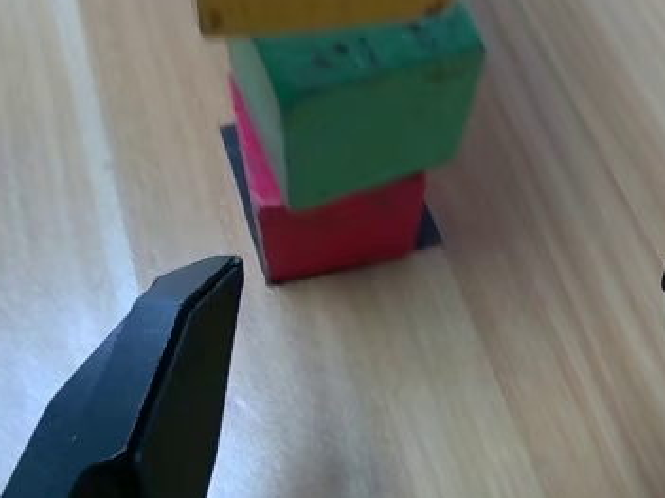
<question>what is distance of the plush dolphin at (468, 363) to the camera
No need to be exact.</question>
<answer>I don't see a plush dolphin.</answer>
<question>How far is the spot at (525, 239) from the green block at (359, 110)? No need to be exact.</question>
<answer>Roughly 0.08 meters</answer>
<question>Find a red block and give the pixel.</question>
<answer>(336, 226)</answer>
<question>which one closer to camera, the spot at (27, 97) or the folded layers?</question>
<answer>I don't see any folded layers in this image.</answer>
